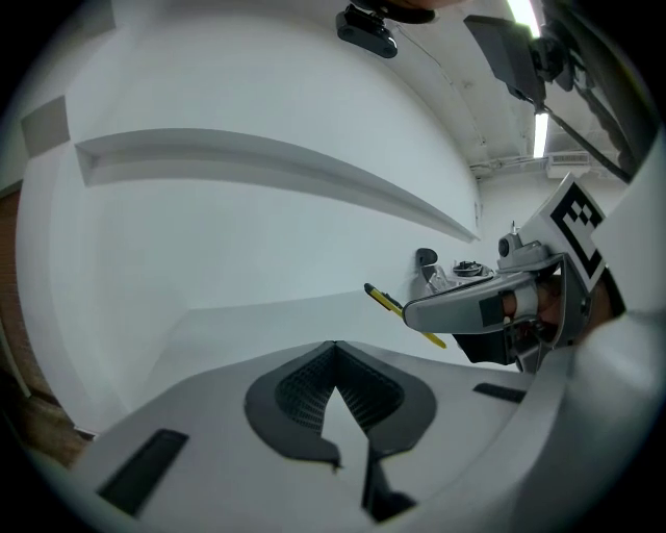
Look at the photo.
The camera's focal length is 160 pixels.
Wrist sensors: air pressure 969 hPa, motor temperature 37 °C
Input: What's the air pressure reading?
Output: 969 hPa
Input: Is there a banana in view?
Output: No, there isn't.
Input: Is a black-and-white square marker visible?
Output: Yes, there is a black-and-white square marker on the right.
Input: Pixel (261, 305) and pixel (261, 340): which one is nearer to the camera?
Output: pixel (261, 340)
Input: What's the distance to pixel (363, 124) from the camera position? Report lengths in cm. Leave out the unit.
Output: 79.5
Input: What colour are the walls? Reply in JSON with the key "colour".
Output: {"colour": "white"}
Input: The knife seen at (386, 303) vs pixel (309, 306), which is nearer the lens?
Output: knife seen at (386, 303)
